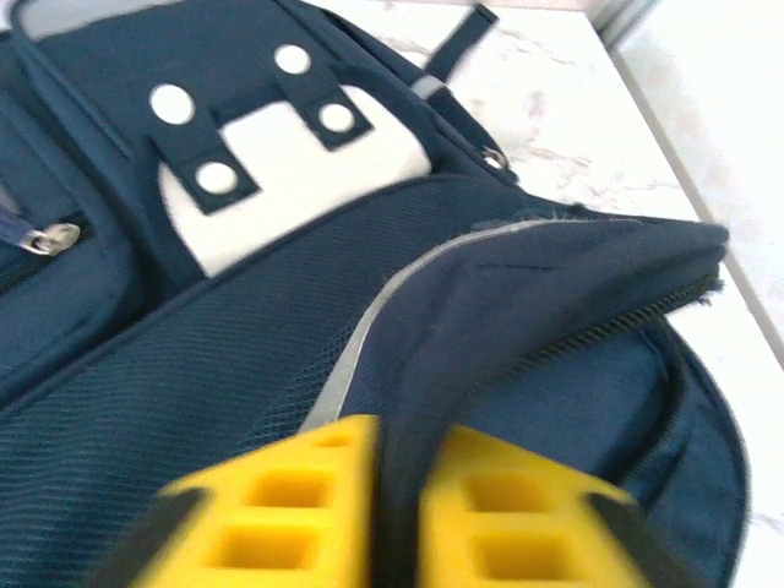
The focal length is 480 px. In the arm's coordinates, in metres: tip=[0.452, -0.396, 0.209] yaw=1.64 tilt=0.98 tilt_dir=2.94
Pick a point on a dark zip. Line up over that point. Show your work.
Dark zip: pixel (20, 270)
Spot straight below the gripper: (395, 441)
Error right in the image: about -0.103 m
Error up in the image: about 0.060 m
Image right, in the arm's axes = (cos(yaw), sin(yaw)) = (cos(1.64), sin(1.64)) = (-0.069, 0.998)
Image up, in the arm's axes = (-sin(yaw), cos(yaw)) = (-0.998, -0.069)
Move = error right * image right + error up * image up = -0.103 * (-0.069, 0.998) + 0.060 * (-0.998, -0.069) = (-0.053, -0.107) m
Goal = tip + move = (0.452, -0.396) + (-0.053, -0.107) = (0.399, -0.503) m
Length of the move = sqrt((-0.053)^2 + (-0.107)^2) = 0.119 m
Lined up before moving (within 0.02 m)? 0.119 >= 0.02, so no
